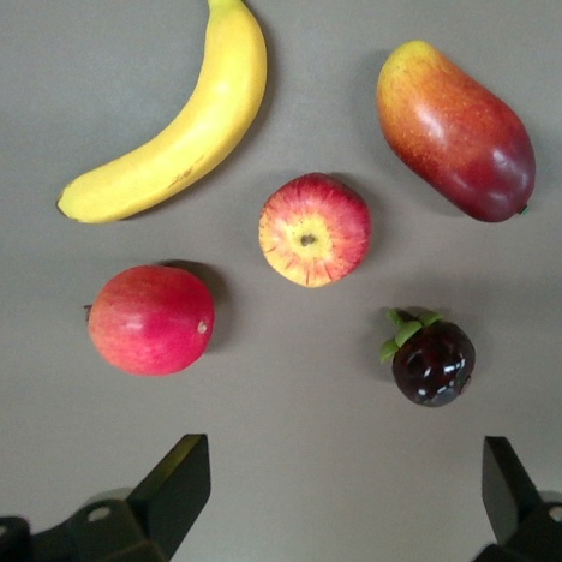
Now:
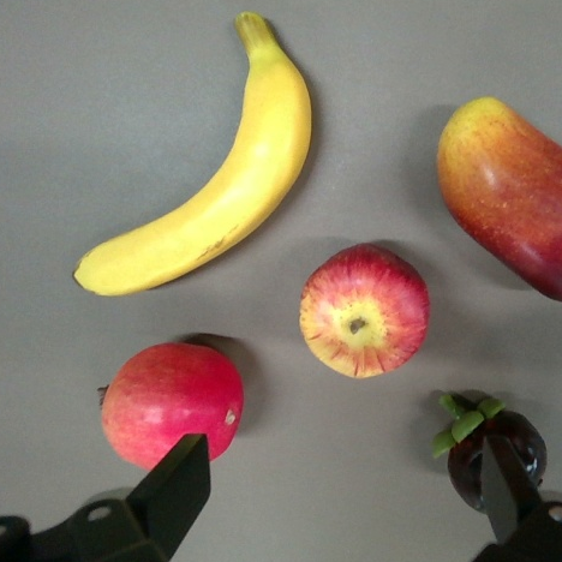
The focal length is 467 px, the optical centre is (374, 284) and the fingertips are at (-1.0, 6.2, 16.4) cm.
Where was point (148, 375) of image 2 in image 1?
[128, 288]
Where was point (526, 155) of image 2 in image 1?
[447, 90]
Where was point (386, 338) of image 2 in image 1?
[331, 250]
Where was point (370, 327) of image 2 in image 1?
[318, 241]
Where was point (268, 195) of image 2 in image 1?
[229, 128]
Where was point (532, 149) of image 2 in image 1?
[453, 85]
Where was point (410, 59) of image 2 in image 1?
[353, 7]
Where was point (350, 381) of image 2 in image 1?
[303, 289]
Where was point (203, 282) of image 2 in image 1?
[175, 212]
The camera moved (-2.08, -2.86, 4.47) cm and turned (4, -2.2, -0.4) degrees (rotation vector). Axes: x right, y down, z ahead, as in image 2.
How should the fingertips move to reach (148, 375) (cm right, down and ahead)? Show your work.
In image 1: (128, 288)
Lens distortion: small
Corrected for the turn = (128, 288) rotated by (-4, 2.2, 0.4) degrees = (150, 319)
Shift in y = 319 − 375 = -56 px
Pixels from centre = 319 − 284 = 35 px
Depth = (focal length × move down − pixels from centre × move ahead) / shift = (467 × (-2.86) − 35 × 4.47) / (-56) = (-1335.62 − 156.45) / (-56) = -1492.07 / (-56) = 26.6 cm
Right of the camera = (x − centre x) × depth / focal length = (148 − 374) × 26.6 / 467 = -12.9 cm
Down from the camera = (y − centre y) × depth / focal length = (375 − 284) × 26.6 / 467 = 5.2 cm
From the fingertips = (right, down, depth) − fingertips = (-12.9, 5.2, 26.6) − (-1.0, 6.2, 16.4) = (-11.9, -1.0, 10.2) cm
Between the fingers? no
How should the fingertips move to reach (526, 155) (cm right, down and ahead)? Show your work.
In image 1: (447, 90)
Lens distortion: small
Corrected for the turn = (447, 90) rotated by (-4, 2.2, 0.4) degrees = (465, 127)
Shift in x = 465 − 526 = -61 px
Pixels from centre = 465 − 374 = 91 px
Depth = (focal length × move right − pixels from centre × move ahead) / shift = (467 × (-2.08) − 91 × 4.47) / (-61) = (-971.36 − 406.77) / (-61) = -1378.13 / (-61) = 22.6 cm
Right of the camera = (x − centre x) × depth / focal length = (526 − 374) × 22.6 / 467 = 7.4 cm
Down from the camera = (y − centre y) × depth / focal length = (155 − 284) × 22.6 / 467 = -6.2 cm
From the fingertips = (right, down, depth) − fingertips = (7.4, -6.2, 22.6) − (-1.0, 6.2, 16.4) = (8.4, -12.4, 6.2) cm
Between the fingers? no
